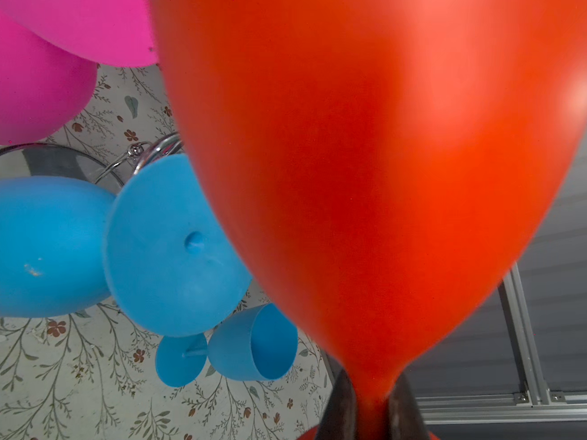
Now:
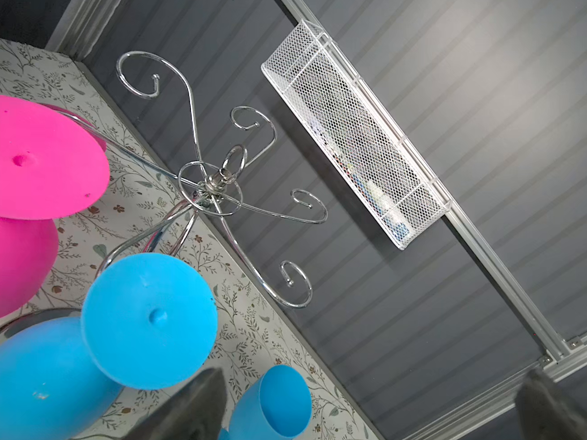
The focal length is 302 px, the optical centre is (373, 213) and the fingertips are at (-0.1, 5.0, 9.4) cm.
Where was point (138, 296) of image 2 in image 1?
[180, 210]
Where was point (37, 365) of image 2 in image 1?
[39, 230]
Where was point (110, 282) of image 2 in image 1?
[154, 181]
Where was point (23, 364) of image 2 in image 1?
[25, 220]
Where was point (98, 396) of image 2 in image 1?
[90, 295]
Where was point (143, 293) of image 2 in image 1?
[187, 209]
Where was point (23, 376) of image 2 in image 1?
[20, 235]
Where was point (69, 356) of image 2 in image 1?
[75, 240]
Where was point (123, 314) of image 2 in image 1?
[157, 227]
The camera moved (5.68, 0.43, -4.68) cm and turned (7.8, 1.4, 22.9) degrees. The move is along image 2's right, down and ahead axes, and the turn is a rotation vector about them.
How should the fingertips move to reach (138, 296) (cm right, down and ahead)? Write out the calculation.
Match in image 1: (180, 210)
Lens distortion: small
Corrected for the turn = (180, 210) rotated by (-7.8, -1.4, -22.9) degrees = (188, 331)
Parallax in x = 188 - 138 = 50 px
Pixels from centre = 188 - 373 = -185 px
Depth = (focal length * move right - pixels from centre * move ahead) / parallax = (302 * 5.68 - (-185) * (-4.68)) / 50 = (1715.36 - 865.8) / 50 = 849.56 / 50 = 17.0 cm
Right of the camera ≈ -13.2 cm
Down from the camera ≈ 4.4 cm
Offset = (right, down, depth) - fingertips = (-13.2, 4.4, 17.0) - (-0.1, 5.0, 9.4) = (-13.1, -0.6, 7.6) cm
Would closing now pinch that exact spot? no
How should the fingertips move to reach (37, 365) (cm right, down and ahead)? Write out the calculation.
Match in image 1: (39, 230)
Lens distortion: small, but non-square pixels can throw off triangulation
Depth by eye ≈ 18.0 cm
Right of the camera ≈ -20.1 cm
Down from the camera ≈ 8.5 cm
Offset = (right, down, depth) - fingertips = (-20.1, 8.5, 18.0) - (-0.1, 5.0, 9.4) = (-20.0, 3.5, 8.6) cm
Would closing now pinch that exact spot? no
